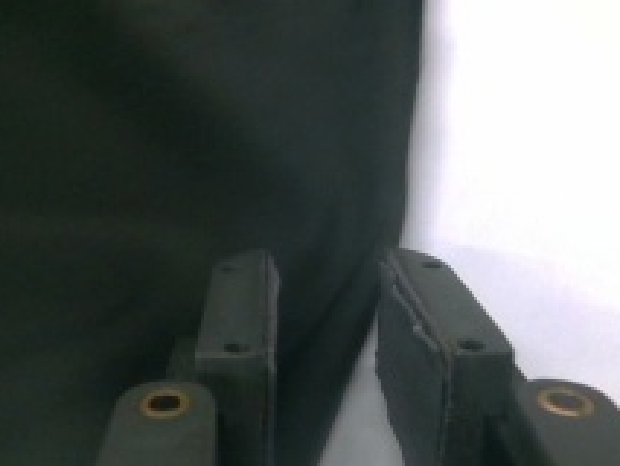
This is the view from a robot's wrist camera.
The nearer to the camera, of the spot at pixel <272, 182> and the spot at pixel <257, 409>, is the spot at pixel <257, 409>.
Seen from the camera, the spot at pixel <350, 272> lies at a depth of 138 mm.
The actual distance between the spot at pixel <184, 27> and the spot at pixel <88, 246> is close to 65 mm.
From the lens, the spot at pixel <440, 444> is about 76 mm away.
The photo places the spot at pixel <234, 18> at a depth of 171 mm.
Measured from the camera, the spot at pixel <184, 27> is 170 mm away.
